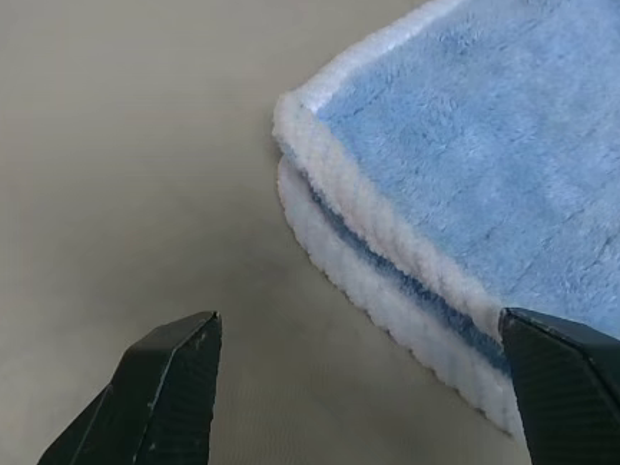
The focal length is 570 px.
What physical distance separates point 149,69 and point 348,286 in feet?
0.30

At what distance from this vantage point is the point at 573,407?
7.4cm

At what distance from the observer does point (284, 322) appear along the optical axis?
0.416 ft

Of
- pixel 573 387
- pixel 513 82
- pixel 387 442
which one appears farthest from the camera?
pixel 513 82

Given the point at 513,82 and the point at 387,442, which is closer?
the point at 387,442

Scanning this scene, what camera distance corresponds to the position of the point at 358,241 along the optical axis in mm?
130

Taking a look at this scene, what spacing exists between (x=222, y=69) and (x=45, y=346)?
0.313ft

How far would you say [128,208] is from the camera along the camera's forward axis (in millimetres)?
140

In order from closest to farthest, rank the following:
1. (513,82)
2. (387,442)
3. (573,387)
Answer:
1. (573,387)
2. (387,442)
3. (513,82)

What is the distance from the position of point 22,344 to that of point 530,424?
0.335ft

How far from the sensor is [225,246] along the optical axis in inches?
5.38

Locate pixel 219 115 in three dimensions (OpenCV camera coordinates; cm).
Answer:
(-2.5, -3.3, 16.0)

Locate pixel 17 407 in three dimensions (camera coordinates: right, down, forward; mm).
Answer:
(-60, 36, 111)

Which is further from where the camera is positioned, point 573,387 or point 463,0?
point 463,0

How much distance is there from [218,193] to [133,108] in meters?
0.04

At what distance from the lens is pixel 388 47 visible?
0.502ft

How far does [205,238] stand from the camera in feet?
0.45

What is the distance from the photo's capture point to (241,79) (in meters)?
0.17

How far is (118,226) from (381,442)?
0.08 metres

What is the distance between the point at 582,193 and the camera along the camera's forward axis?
14.3 cm

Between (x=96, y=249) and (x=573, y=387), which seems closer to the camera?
(x=573, y=387)

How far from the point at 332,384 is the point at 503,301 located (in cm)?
4.1

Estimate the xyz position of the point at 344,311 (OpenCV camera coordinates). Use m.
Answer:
(0.008, 0.018, 0.130)
